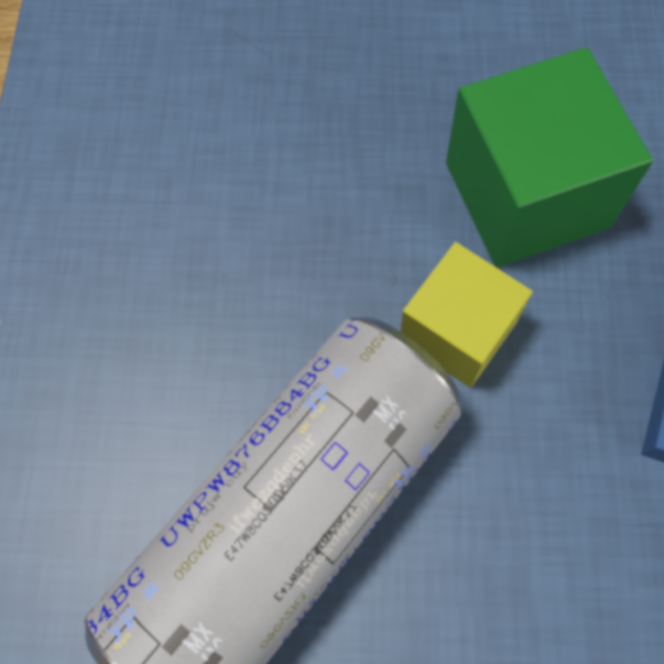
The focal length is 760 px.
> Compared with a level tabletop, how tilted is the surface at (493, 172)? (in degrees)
About 88 degrees.
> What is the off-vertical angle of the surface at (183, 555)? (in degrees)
About 65 degrees.
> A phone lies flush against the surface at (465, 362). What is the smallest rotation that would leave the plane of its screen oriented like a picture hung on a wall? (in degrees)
About 1 degree.
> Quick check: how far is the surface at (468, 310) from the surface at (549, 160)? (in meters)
About 0.060 metres.
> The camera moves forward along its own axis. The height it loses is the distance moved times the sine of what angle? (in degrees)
About 71 degrees.
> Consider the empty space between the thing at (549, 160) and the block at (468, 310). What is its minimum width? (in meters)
About 0.015 metres.
